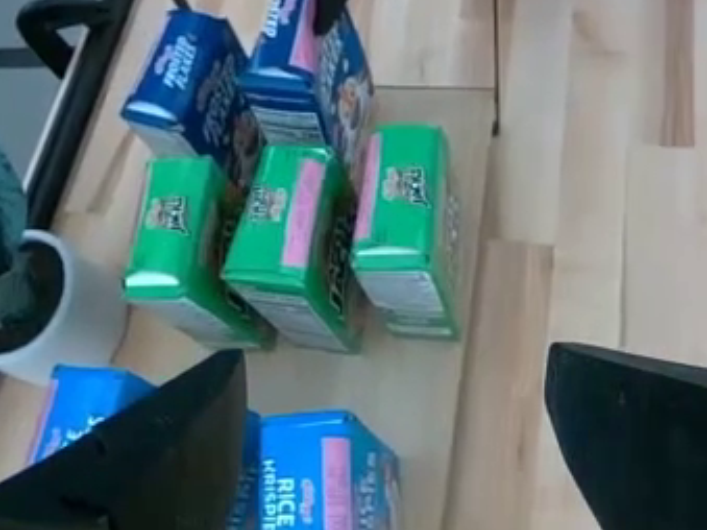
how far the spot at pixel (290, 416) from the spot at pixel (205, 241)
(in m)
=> ~0.109 metres
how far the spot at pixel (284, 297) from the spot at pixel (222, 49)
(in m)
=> ~0.154 metres
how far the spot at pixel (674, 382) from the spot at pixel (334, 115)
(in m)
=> ~0.310 metres
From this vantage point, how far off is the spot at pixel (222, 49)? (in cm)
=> ~38.4 centimetres
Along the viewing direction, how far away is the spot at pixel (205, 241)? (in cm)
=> ~34.4 centimetres
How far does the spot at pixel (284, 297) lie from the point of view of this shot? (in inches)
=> ~13.2 inches
